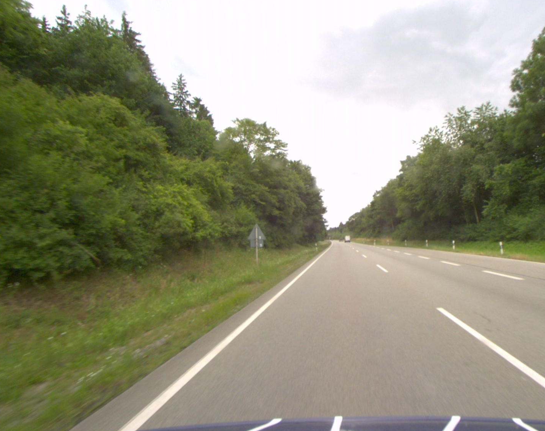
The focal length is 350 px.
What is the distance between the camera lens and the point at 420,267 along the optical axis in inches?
663

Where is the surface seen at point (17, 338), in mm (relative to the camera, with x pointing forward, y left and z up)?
(6979, 4356, -2205)

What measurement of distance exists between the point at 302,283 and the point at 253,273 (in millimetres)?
3376

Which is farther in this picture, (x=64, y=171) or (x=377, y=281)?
(x=377, y=281)

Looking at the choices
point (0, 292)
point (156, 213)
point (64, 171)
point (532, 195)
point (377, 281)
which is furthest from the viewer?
point (532, 195)

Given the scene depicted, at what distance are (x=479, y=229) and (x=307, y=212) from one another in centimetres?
3182

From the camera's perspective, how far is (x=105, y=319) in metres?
8.73

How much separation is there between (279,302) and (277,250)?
26954 millimetres

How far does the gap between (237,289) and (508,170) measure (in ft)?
90.5

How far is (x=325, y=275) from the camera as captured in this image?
1522 cm

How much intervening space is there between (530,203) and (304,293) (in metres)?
28.9

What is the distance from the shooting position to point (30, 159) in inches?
394

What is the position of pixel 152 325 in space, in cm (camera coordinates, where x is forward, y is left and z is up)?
(708, 219, -212)

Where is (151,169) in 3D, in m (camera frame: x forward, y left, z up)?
(15.84, 4.74, 1.82)

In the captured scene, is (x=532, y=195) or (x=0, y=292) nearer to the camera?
(x=0, y=292)

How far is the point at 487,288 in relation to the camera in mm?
9369

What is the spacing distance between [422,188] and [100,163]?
38.4 meters

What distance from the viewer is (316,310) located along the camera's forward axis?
7893 millimetres

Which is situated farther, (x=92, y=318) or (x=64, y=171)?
(x=64, y=171)

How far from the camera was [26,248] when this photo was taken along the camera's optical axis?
8298 millimetres

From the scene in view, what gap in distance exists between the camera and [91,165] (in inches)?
480

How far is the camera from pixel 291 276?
1592 cm

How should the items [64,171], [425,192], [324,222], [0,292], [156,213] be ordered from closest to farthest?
[0,292] → [64,171] → [156,213] → [425,192] → [324,222]
